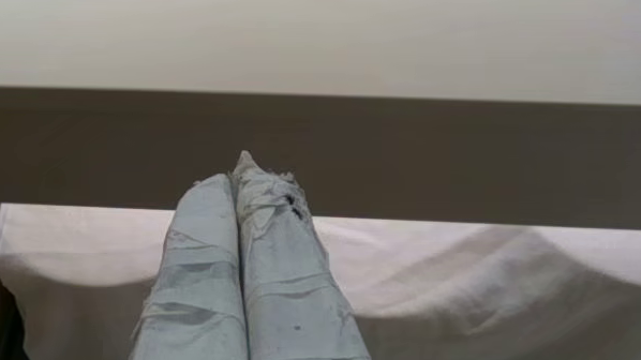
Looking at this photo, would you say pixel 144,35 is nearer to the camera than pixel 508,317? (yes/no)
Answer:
Yes
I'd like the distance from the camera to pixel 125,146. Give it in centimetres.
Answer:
37.7
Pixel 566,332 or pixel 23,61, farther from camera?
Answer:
pixel 566,332
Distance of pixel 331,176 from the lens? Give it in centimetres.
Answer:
40.2
